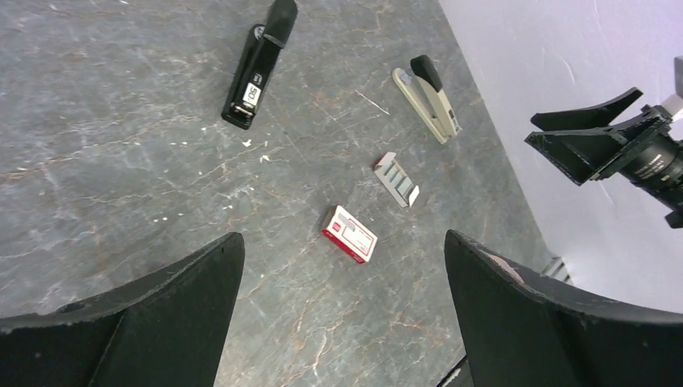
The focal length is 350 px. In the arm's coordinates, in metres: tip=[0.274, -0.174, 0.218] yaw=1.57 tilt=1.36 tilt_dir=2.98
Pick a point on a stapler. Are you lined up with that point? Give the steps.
Stapler: at (269, 35)
Spot straight below the gripper: (203, 298)
Error right in the image: about 0.008 m
Error up in the image: about 0.260 m
Image right, in the arm's axes = (cos(yaw), sin(yaw)) = (cos(1.57), sin(1.57)) = (0.001, 1.000)
Image up, in the arm's axes = (-sin(yaw), cos(yaw)) = (-1.000, 0.001)
Move = error right * image right + error up * image up = 0.008 * (0.001, 1.000) + 0.260 * (-1.000, 0.001) = (-0.260, 0.008) m
New position = tip + move = (0.274, -0.174) + (-0.260, 0.008) = (0.014, -0.166) m
Distance to move = sqrt((-0.260)^2 + 0.008^2) = 0.260 m
Lined up (within 0.02 m)? 0.260 >= 0.02, so no
